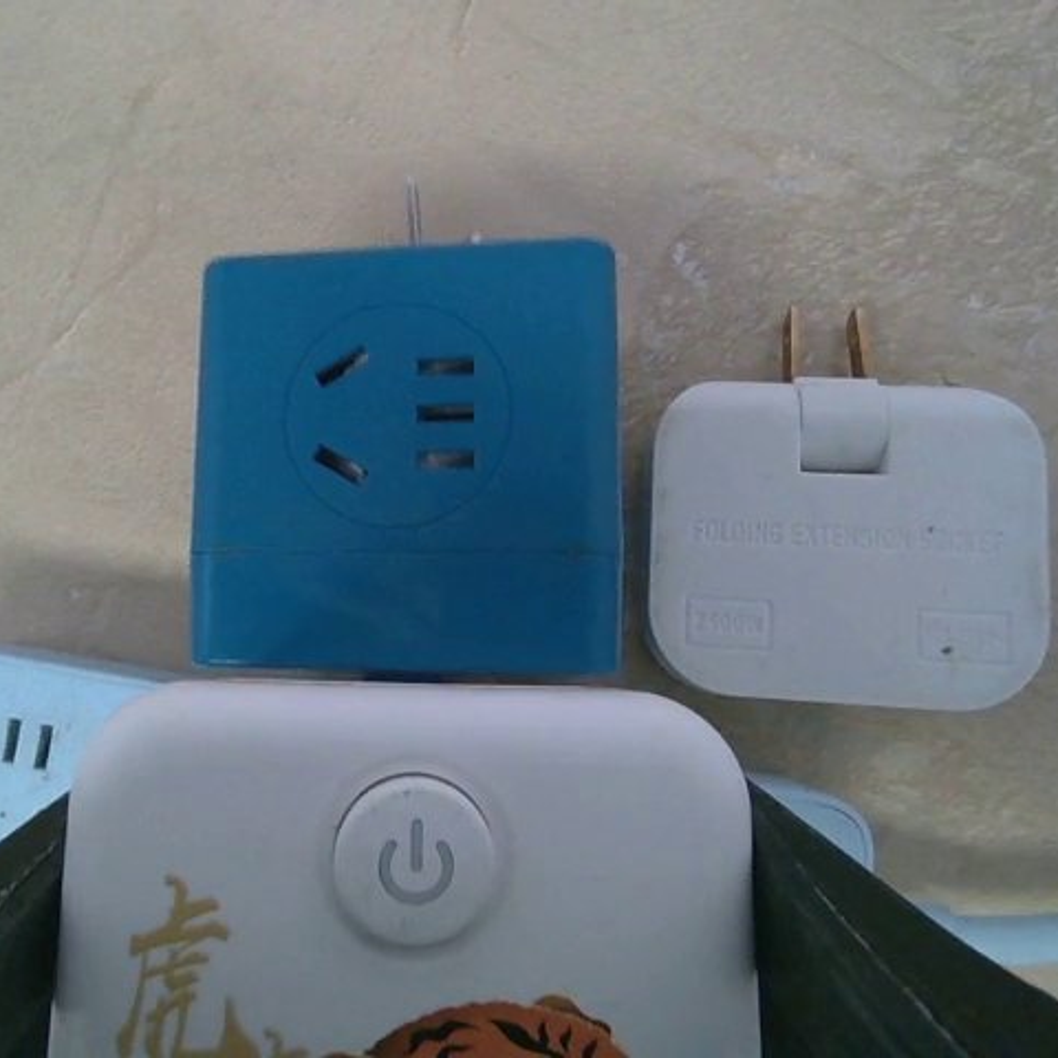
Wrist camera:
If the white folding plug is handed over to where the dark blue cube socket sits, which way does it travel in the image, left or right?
left
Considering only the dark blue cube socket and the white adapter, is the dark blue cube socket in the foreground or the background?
the background
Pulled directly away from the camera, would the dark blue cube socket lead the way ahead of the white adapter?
yes
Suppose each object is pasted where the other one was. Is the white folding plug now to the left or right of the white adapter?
left
